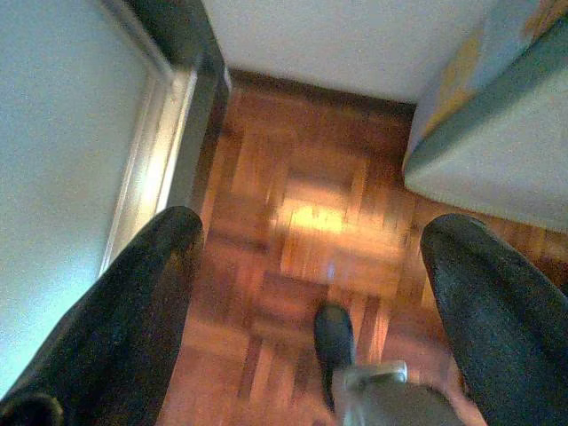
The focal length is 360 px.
Input: Estimate the true distance between the wooden floor at [302, 222] and pixel [326, 154].
Output: 0.137 metres
Input: Tell me if the wooden floor at [302, 222] is nearer to the camera than 0.4 metres. Yes or no?
Output: no
Input: Of the two, pixel [505, 335] and pixel [326, 154], which is closest to the camera?
Output: pixel [505, 335]
